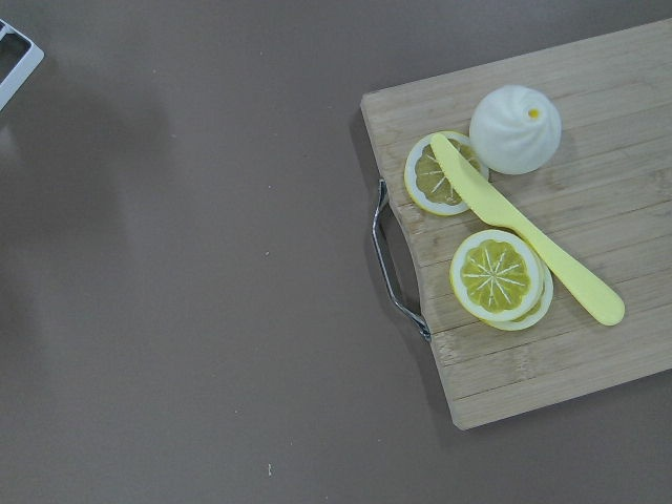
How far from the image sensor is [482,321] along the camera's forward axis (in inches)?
12.68

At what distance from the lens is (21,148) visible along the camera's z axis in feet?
1.139

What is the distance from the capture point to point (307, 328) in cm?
33.6

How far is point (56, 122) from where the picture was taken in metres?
0.350

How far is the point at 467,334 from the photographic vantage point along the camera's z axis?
1.056ft

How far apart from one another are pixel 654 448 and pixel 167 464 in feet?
1.075

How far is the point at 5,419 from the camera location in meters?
0.323

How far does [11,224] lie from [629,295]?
16.85 inches

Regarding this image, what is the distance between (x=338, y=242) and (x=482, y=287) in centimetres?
10.2

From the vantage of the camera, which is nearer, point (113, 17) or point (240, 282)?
point (240, 282)

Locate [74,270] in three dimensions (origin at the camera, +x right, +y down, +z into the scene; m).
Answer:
(-0.181, 0.011, 0.337)

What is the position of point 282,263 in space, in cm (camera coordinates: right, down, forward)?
(-3.7, 0.6, 34.1)

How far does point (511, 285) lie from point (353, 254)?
107 mm

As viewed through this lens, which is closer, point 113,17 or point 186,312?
point 186,312

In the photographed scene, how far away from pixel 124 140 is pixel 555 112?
0.969ft

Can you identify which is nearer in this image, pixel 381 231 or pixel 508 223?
pixel 508 223

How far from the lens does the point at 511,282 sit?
31.2cm

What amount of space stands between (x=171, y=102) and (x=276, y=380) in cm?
21.3

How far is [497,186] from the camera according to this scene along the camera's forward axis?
0.337 meters

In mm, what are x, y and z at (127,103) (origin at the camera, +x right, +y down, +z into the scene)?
(-151, -110, 353)

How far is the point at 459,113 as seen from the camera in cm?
34.4
